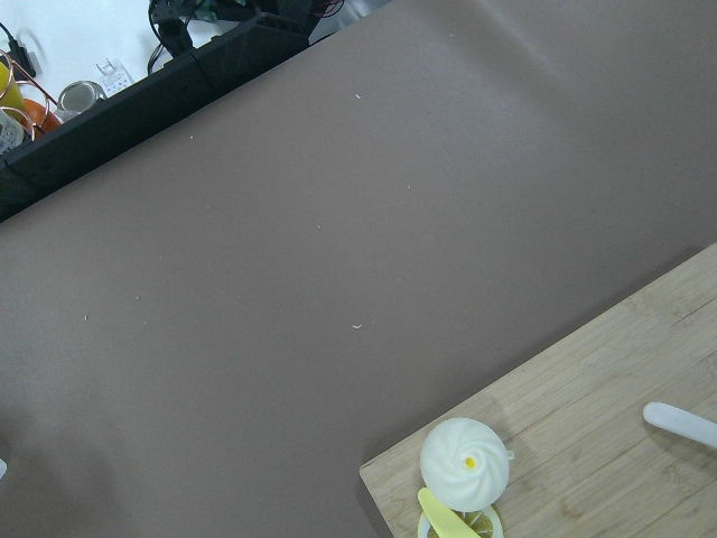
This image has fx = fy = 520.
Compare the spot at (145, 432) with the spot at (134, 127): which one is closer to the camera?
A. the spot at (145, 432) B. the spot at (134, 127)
A.

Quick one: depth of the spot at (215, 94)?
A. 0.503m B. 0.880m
A.

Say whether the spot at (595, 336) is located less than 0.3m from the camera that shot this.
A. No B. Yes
A.

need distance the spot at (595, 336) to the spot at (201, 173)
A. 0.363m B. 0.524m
A.

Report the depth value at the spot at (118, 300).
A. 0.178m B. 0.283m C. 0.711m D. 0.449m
D.

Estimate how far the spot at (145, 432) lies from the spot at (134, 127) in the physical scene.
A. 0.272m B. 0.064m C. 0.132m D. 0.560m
A.

